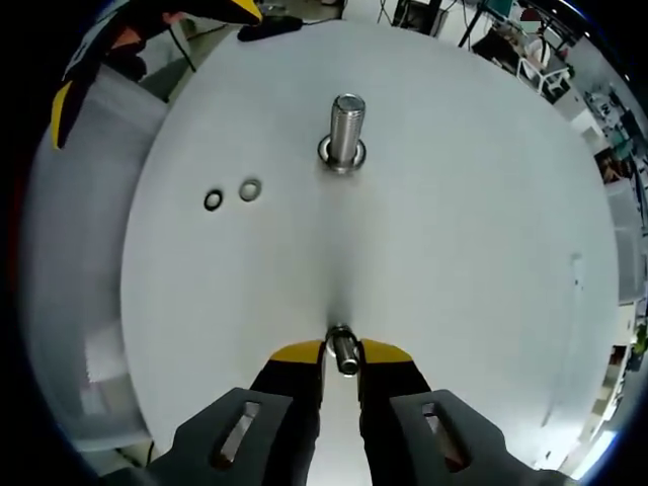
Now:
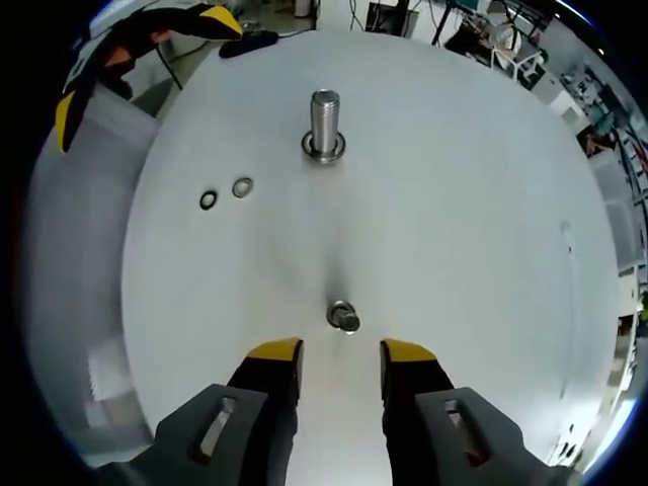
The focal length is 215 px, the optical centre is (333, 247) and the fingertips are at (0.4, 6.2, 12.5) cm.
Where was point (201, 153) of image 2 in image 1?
[209, 146]
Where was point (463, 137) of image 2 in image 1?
[486, 154]
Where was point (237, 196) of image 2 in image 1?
[244, 199]
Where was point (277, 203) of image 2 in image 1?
[287, 212]
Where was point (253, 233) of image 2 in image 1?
[259, 242]
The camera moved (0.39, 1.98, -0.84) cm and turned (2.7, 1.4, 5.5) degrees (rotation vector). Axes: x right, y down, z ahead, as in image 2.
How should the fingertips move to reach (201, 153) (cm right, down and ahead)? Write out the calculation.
Same point in image 1: (209, 146)
Lens distortion: too large to triangulate
Depth ≈ 17.7 cm
Right of the camera ≈ -13.6 cm
Down from the camera ≈ -9.7 cm
Offset = (right, down, depth) - fingertips = (-13.6, -9.7, 17.7) - (0.4, 6.2, 12.5) = (-14.0, -15.9, 5.2) cm
Is that point where the fingertips would close? no
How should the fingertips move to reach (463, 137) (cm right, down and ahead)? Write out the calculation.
Same point in image 1: (486, 154)
Lens distortion: large, but it mostly cancels out here
With the camera's turn undone = (486, 154) rotated by (-2.7, -1.4, -5.5) degrees = (467, 154)
Disparity in y = 154 - 137 = 17 px
Pixels from centre = 154 - 247 = -93 px
Depth = (focal length * move down - pixels from centre * move ahead) / disparity = (215 * 1.98 - (-93) * (-0.84)) / 17 = (425.7 - 78.12) / 17 = 347.58 / 17 = 20.4 cm
Right of the camera ≈ 16.0 cm
Down from the camera ≈ -13.6 cm
Offset = (right, down, depth) - fingertips = (16.0, -13.6, 20.4) - (0.4, 6.2, 12.5) = (15.6, -19.8, 7.9) cm
Is that point where the fingertips would close? no
